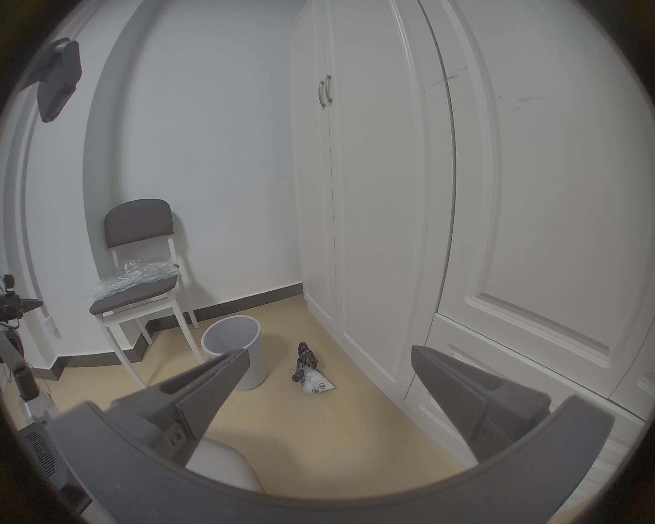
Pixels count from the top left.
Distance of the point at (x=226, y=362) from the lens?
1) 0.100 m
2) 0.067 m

2) 0.067 m

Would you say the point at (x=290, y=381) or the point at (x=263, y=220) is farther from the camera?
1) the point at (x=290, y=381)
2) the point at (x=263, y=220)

2) the point at (x=263, y=220)

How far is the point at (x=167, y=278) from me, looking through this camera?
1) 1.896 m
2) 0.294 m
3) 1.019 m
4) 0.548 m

4) 0.548 m

